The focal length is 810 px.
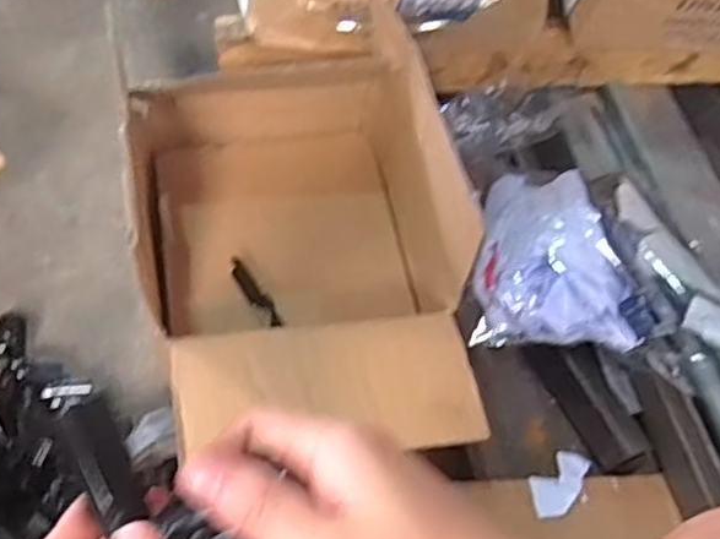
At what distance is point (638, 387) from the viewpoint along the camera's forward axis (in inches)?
34.60

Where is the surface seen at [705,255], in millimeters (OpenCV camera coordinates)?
(340, -13, 841)

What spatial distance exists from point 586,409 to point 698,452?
0.113m

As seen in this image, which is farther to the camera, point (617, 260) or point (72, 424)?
point (617, 260)

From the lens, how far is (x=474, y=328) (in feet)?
2.837

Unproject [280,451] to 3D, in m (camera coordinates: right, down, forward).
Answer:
(-0.031, 0.070, 0.308)

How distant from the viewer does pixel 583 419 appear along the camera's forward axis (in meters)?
0.857

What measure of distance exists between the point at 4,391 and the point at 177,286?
204 mm

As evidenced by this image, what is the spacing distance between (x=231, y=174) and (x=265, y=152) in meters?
0.051

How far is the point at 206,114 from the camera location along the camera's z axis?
3.064 feet

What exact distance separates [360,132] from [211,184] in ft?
0.618

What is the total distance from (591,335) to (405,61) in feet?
1.068

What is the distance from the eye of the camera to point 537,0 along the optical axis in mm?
886

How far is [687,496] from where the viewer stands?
833 mm

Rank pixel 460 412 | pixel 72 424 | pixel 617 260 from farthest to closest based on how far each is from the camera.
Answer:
pixel 617 260 > pixel 460 412 > pixel 72 424

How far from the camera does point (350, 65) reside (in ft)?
2.603

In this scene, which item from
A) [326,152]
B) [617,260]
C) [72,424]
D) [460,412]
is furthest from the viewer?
[326,152]

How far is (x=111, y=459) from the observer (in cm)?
29.6

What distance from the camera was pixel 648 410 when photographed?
87.3 centimetres

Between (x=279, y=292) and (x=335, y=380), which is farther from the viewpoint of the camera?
(x=279, y=292)

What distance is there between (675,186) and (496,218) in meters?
0.224

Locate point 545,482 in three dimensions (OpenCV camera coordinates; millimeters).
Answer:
(177, 207, 799)

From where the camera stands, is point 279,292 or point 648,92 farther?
point 648,92
